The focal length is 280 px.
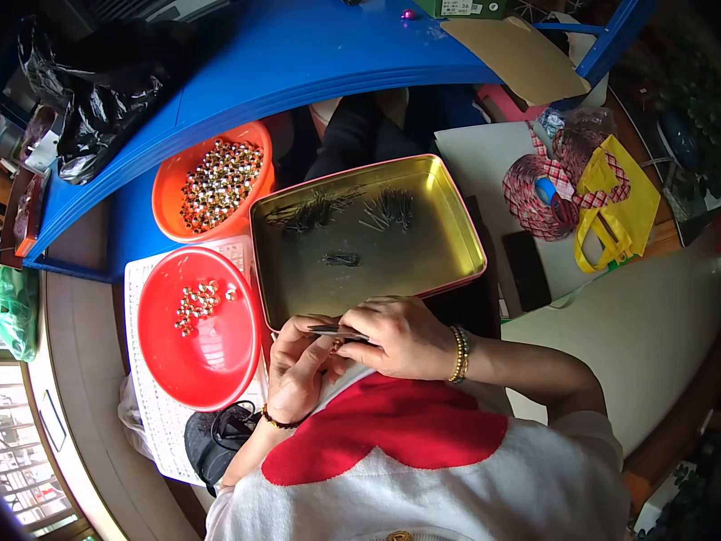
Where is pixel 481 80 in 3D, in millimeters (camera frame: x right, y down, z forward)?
(240, -380, 415)

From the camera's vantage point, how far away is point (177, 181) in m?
0.63

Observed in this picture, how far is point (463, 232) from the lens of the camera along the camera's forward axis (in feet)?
1.30

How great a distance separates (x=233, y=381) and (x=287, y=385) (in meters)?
0.35

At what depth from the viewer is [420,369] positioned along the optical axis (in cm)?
23.1

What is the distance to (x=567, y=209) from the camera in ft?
1.56

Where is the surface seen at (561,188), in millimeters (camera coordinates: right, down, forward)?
(445, -182, 476)

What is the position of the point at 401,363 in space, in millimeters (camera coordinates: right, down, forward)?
(36, 82, 233)

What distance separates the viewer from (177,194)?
2.085 ft

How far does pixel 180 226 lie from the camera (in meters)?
0.60

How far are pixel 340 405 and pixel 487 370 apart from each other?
0.15m

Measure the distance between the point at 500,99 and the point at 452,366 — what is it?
1299 mm

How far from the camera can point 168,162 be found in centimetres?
59.5

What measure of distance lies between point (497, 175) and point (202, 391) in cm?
79.1

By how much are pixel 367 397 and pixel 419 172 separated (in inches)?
13.95

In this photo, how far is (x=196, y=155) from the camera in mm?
678

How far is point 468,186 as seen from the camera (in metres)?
0.56

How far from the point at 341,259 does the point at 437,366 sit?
0.708 ft
